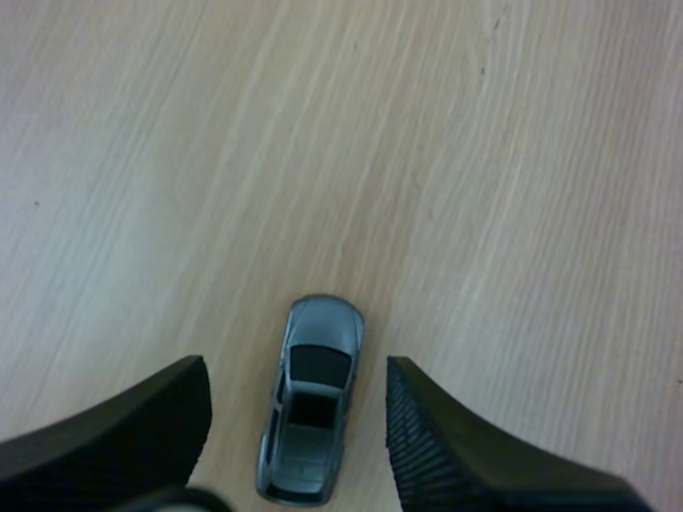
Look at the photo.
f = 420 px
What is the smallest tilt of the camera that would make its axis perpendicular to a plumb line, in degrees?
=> 81 degrees
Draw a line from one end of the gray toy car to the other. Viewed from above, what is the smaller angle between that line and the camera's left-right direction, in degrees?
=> 79 degrees
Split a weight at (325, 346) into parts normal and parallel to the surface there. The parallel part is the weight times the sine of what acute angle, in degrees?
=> 16 degrees
